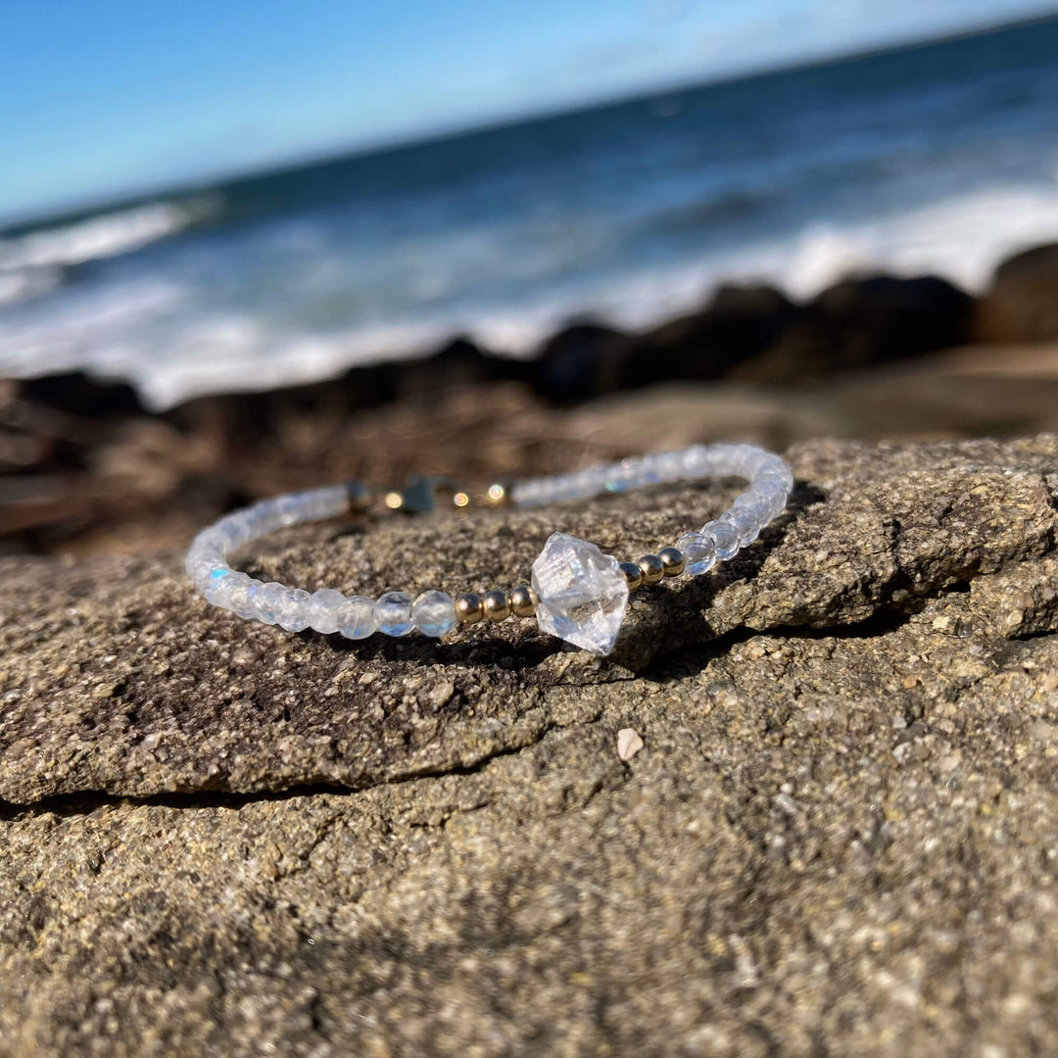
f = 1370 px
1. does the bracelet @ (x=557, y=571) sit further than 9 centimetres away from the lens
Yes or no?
yes
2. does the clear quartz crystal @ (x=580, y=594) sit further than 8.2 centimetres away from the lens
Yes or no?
yes
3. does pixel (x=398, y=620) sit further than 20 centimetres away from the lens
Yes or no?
no
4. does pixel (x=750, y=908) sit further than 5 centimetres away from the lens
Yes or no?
yes
